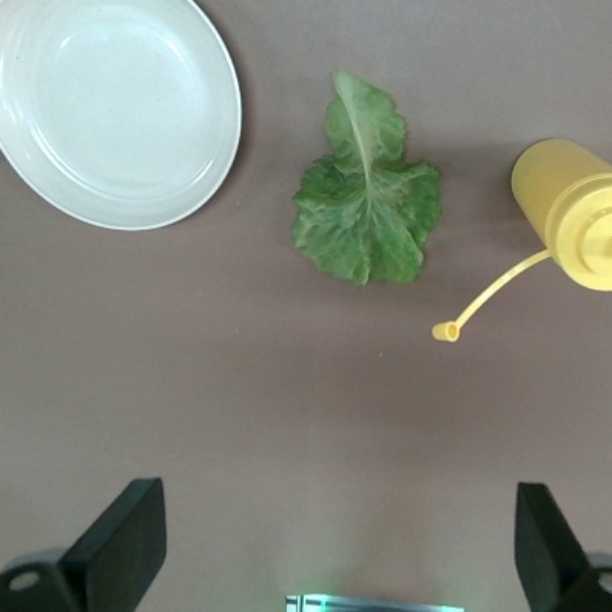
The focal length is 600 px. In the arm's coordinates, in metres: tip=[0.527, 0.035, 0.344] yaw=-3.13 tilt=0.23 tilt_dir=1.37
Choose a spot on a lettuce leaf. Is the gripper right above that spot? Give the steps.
Lettuce leaf: pixel (366, 199)
Going straight down, the gripper lands at: (387, 215)
Error right in the image ~ -0.017 m
Error up in the image ~ 0.013 m
Image right, in the arm's axes = (cos(yaw), sin(yaw)) = (cos(-3.13), sin(-3.13)) = (-1.000, -0.012)
Image up, in the arm's axes = (-sin(yaw), cos(yaw)) = (0.012, -1.000)
Move = error right * image right + error up * image up = -0.017 * (-1.000, -0.012) + 0.013 * (0.012, -1.000) = (0.017, -0.013) m
Target = tip + move = (0.527, 0.035) + (0.017, -0.013) = (0.544, 0.022) m
Length of the move = sqrt(0.017**2 + (-0.013)**2) = 0.021 m
Lined up (within 0.02 m)? 0.021 >= 0.02, so no
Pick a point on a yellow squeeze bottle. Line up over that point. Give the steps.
Yellow squeeze bottle: pixel (592, 213)
Going straight down, the gripper lands at: (387, 215)
Error right in the image ~ 0.115 m
Error up in the image ~ 0.037 m
Image right, in the arm's axes = (cos(yaw), sin(yaw)) = (cos(-3.13), sin(-3.13)) = (-1.000, -0.012)
Image up, in the arm's axes = (-sin(yaw), cos(yaw)) = (0.012, -1.000)
Move = error right * image right + error up * image up = 0.115 * (-1.000, -0.012) + 0.037 * (0.012, -1.000) = (-0.115, -0.038) m
Target = tip + move = (0.527, 0.035) + (-0.115, -0.038) = (0.412, -0.003) m
Length of the move = sqrt((-0.115)**2 + (-0.038)**2) = 0.121 m
Already lined up (within 0.02 m)? 0.121 >= 0.02, so no
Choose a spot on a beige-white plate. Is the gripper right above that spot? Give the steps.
Beige-white plate: pixel (110, 90)
Going straight down, the gripper lands at: (387, 215)
Error right in the image ~ -0.214 m
Error up in the image ~ 0.099 m
Image right, in the arm's axes = (cos(yaw), sin(yaw)) = (cos(-3.13), sin(-3.13)) = (-1.000, -0.012)
Image up, in the arm's axes = (-sin(yaw), cos(yaw)) = (0.012, -1.000)
Move = error right * image right + error up * image up = -0.214 * (-1.000, -0.012) + 0.099 * (0.012, -1.000) = (0.215, -0.096) m
Target = tip + move = (0.527, 0.035) + (0.215, -0.096) = (0.742, -0.061) m
Length of the move = sqrt(0.215**2 + (-0.096)**2) = 0.235 m
Lined up (within 0.02 m)? 0.235 >= 0.02, so no
